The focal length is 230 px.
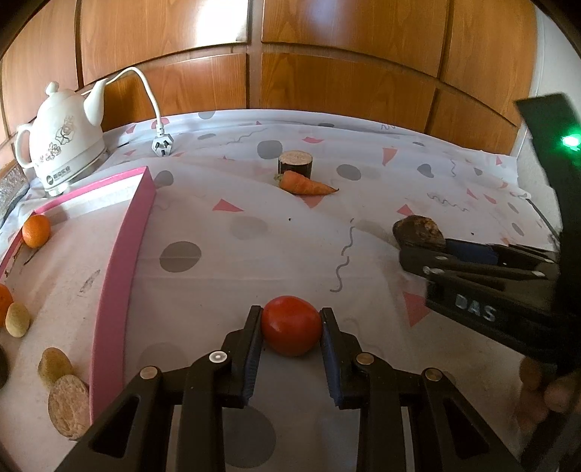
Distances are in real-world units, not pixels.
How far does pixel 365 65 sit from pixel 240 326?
469 millimetres

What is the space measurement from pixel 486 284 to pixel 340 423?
3.54 inches

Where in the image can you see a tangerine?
(37, 230)

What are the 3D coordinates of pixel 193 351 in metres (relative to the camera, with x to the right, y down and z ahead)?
(-0.050, 0.059, 0.101)

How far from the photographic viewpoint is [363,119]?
412 millimetres

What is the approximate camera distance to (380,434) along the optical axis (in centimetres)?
4.0

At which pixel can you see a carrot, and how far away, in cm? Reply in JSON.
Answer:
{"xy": [304, 183], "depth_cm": 21.9}

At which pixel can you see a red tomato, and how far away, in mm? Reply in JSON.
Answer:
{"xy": [292, 325], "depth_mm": 98}

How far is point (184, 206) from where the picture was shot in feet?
0.627

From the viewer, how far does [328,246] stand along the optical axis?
17.0 centimetres

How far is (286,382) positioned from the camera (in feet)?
0.312

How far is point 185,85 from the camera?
33.3 centimetres

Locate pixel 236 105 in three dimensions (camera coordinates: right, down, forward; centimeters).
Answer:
(-10.0, -24.7, 37.8)

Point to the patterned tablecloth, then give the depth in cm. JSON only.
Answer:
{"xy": [255, 231], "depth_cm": 17.4}

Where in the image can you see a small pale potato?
[17,319]

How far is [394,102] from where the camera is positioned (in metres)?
0.386

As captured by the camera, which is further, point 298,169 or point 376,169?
point 376,169

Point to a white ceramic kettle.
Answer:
(63,141)

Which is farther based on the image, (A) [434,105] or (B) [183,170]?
(A) [434,105]

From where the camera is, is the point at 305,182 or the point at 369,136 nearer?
the point at 305,182

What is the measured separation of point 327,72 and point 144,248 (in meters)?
0.412

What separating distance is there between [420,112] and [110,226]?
570 mm

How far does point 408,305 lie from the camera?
0.444ft
